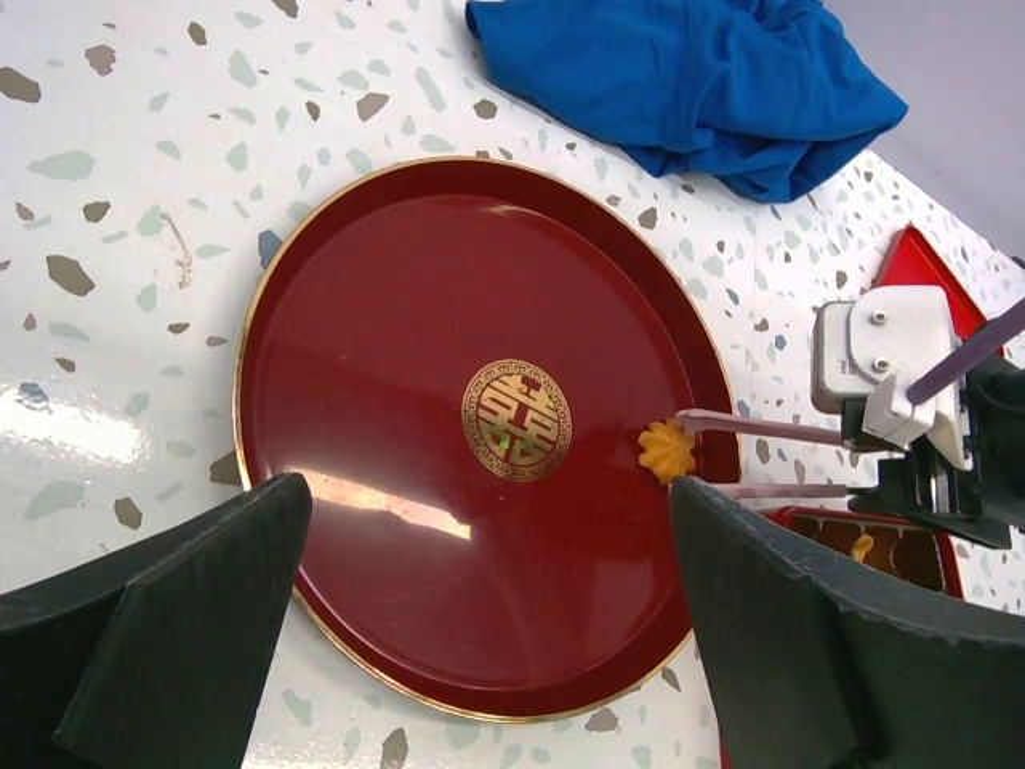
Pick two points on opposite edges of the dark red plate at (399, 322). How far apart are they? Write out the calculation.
True size ≈ 29.3 cm
Edges: (425, 703), (523, 168)
Size in the image = sqrt((523 - 425)^2 + (703 - 168)^2) = 544 px
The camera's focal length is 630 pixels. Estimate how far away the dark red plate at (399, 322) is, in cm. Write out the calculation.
Depth = focal length * true size / size in the image = 630 * 29.3 / 544 = 33.9 cm
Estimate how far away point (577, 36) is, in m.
0.425
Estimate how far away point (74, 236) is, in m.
0.270
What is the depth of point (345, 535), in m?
0.291
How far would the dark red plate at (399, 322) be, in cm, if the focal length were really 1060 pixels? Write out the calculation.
Depth = focal length * true size / size in the image = 1060 * 29.3 / 544 = 57.1 cm
